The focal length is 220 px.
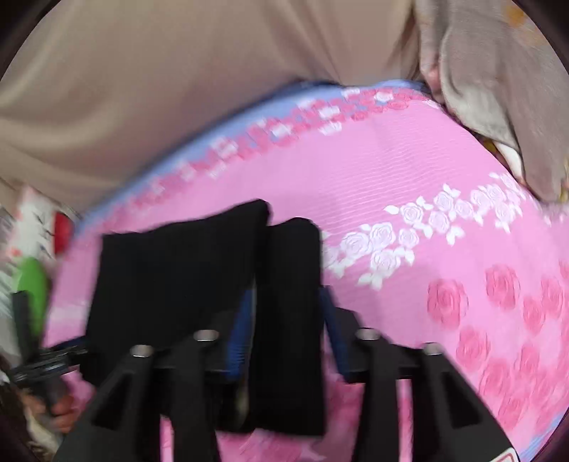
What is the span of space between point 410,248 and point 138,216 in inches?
18.64

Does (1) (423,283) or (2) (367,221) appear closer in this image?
(1) (423,283)

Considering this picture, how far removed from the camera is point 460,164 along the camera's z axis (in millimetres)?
184

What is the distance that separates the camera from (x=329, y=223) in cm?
20.9

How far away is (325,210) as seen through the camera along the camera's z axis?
0.219 m

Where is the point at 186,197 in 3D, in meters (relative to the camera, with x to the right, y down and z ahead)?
(-0.162, -0.070, 0.338)

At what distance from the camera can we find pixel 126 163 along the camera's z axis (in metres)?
0.403

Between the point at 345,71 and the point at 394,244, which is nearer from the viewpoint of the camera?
the point at 394,244

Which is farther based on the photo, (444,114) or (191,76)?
(191,76)

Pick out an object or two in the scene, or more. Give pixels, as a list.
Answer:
- red-edged sticker (507,457)
- pants (287,320)

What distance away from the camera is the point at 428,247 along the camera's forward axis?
15.8cm

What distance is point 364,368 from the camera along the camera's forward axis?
2.57 inches

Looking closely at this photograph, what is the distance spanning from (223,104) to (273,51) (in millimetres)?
141

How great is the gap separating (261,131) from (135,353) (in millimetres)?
370

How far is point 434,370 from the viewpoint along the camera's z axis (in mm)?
56

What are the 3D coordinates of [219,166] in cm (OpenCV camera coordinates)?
(-10.7, -12.2, 34.3)

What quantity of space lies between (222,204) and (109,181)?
0.439m

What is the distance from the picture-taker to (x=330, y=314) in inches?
4.01
